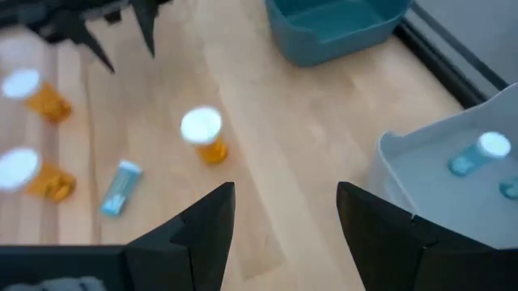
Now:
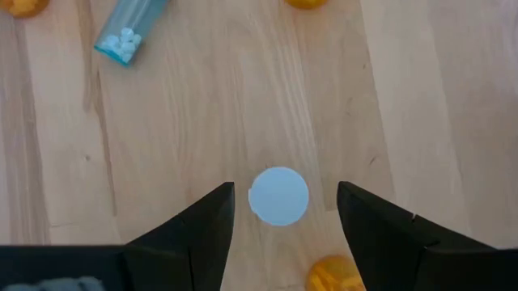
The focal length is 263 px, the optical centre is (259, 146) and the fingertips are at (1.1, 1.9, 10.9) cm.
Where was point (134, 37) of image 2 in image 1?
[121, 198]
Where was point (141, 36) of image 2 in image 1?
[125, 196]
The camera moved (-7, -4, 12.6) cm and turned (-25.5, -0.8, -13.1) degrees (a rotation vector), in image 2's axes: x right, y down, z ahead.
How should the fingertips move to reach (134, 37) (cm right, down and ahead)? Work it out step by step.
Same point in image 1: (121, 198)
Lens distortion: small, but the parallax is too slight for a reliable depth
Estimated depth ≈ 16.8 cm
Right of the camera ≈ -8.1 cm
Down from the camera ≈ -7.1 cm
From the fingertips = (right, down, depth) - fingertips = (-8.1, -7.1, 16.8) - (1.1, 1.9, 10.9) = (-9.2, -9.0, 5.9) cm
Between the fingers? no
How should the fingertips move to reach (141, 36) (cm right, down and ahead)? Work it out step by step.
Same point in image 1: (125, 196)
Lens distortion: small, but the parallax is too slight for a reliable depth
Estimated depth ≈ 17.3 cm
Right of the camera ≈ -7.9 cm
Down from the camera ≈ -7.3 cm
From the fingertips = (right, down, depth) - fingertips = (-7.9, -7.3, 17.3) - (1.1, 1.9, 10.9) = (-9.0, -9.2, 6.4) cm
Between the fingers? no
